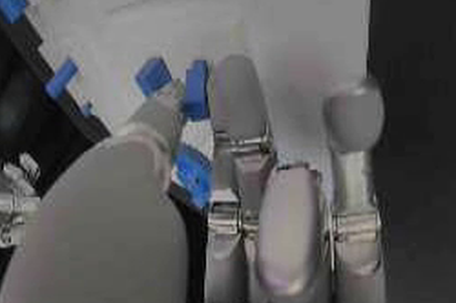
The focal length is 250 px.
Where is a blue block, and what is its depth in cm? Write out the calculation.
Pixel: (154, 73)
Opposite edges: (137, 85), (166, 65)
Apparent size = √((166 - 137)² + (85 - 65)²) = 35 px
True size ≈ 1.9 cm
Depth = focal length · true size / apparent size = 250 · 1.9 / 35 = 13.6 cm
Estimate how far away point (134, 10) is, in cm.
13.5
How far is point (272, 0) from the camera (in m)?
0.085
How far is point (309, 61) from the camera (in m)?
0.093
